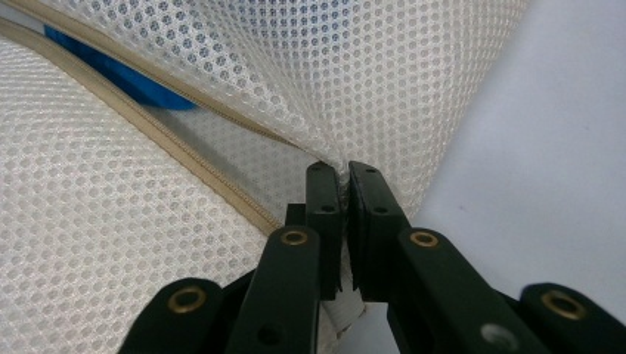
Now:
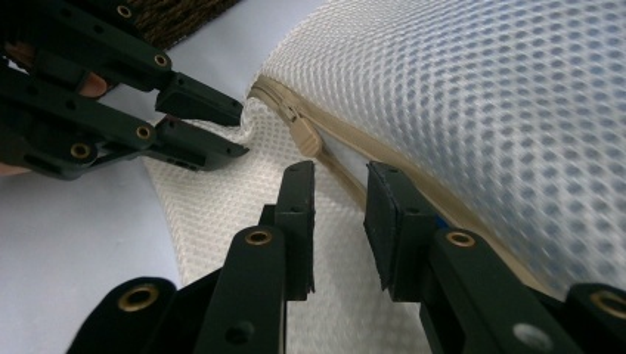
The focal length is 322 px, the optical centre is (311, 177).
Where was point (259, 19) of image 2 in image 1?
out of view
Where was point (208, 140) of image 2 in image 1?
out of view
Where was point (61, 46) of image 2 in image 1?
out of view
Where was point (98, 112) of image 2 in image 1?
out of view
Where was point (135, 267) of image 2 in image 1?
out of view
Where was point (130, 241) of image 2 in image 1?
out of view
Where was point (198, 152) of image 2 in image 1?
out of view
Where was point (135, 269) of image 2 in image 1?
out of view
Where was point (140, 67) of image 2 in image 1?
out of view
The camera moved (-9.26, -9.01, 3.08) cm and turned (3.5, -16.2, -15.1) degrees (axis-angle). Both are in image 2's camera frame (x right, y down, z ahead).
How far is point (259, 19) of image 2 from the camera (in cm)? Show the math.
Same point in image 1: out of view, so can't triangulate
Depth by eye ≈ 20.6 cm
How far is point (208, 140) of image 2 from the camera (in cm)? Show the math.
Same point in image 1: out of view, so can't triangulate
Depth by eye ≈ 14.6 cm
